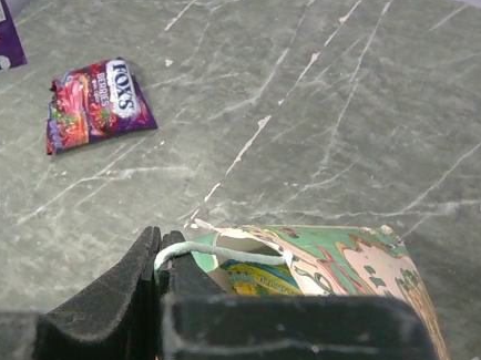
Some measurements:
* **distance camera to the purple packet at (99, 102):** 60.0 cm.
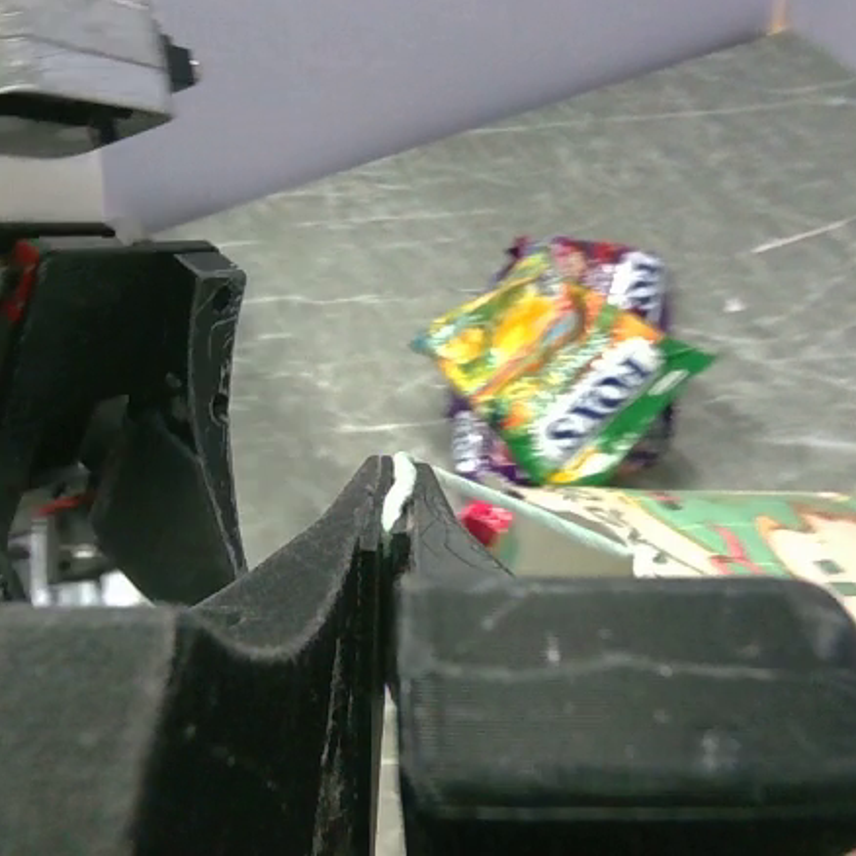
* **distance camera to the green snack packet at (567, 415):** 47.4 cm.
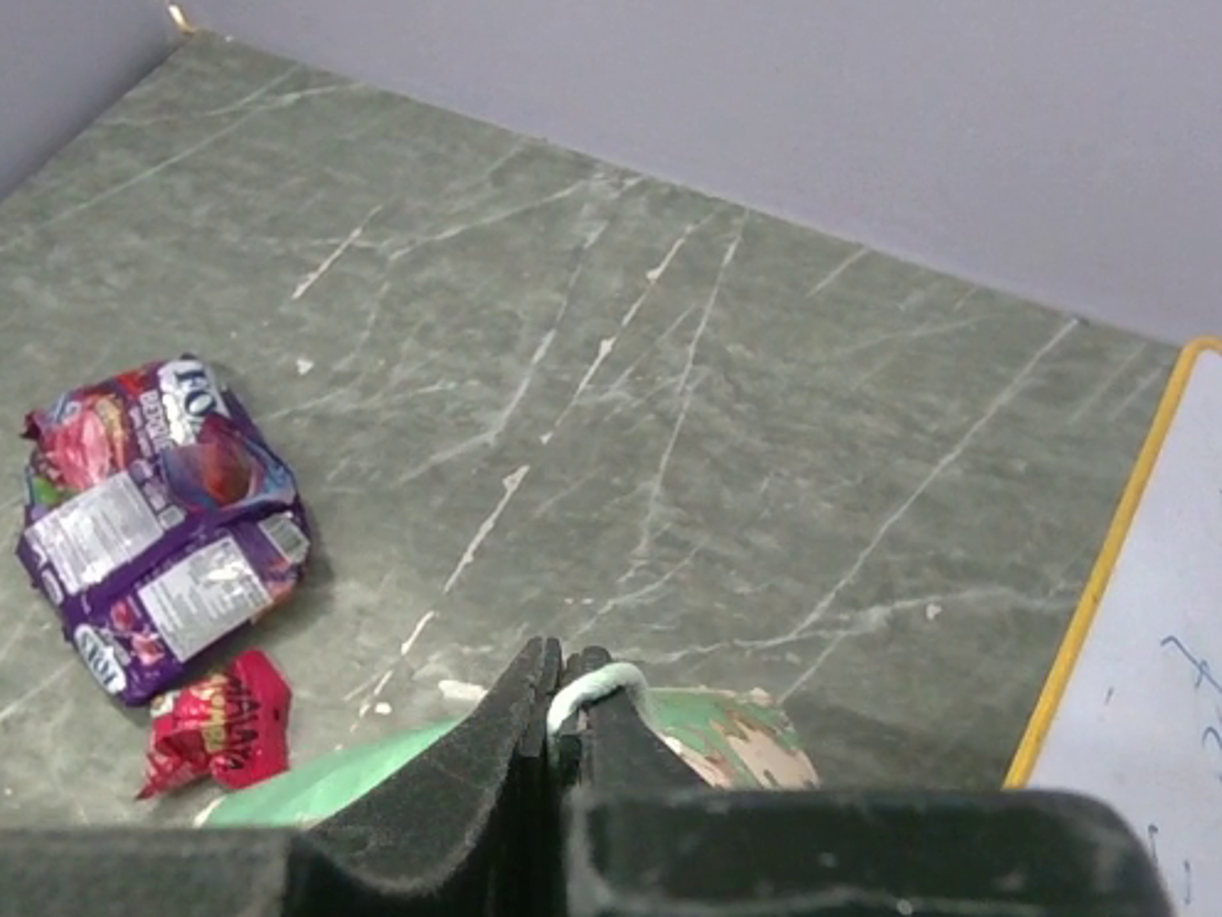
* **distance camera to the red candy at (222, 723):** 50.3 cm.
